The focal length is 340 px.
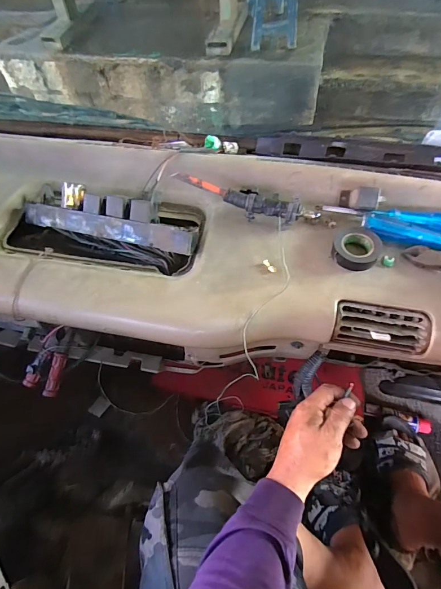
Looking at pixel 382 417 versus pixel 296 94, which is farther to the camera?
pixel 296 94

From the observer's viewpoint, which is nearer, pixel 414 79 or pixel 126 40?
pixel 414 79

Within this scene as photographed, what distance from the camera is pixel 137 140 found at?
623mm

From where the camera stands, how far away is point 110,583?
0.47 meters

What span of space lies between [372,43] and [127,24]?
1.37m

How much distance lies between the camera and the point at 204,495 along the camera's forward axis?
1.406 feet

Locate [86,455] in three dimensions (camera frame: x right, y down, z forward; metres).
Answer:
(-0.324, 0.387, 0.803)

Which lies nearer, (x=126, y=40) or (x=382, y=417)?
(x=382, y=417)

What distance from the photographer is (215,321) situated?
39.6 centimetres

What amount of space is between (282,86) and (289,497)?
179.0 cm

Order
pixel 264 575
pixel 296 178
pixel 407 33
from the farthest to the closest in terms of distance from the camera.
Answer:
pixel 407 33, pixel 296 178, pixel 264 575

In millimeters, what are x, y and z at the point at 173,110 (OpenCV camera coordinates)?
(-248, -969, 1841)

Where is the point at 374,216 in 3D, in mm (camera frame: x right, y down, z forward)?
(193, -97, 441)

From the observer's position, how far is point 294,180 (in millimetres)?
501

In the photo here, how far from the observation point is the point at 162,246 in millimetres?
449

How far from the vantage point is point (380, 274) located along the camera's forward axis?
42.5 centimetres

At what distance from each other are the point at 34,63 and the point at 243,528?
2248mm

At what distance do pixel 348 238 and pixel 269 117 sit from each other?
5.243 ft

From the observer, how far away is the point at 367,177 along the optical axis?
475mm

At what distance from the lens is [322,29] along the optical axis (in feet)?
5.68

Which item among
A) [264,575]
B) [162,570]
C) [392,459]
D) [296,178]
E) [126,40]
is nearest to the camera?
[264,575]

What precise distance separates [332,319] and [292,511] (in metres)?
0.22

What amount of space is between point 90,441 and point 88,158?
2.136 feet
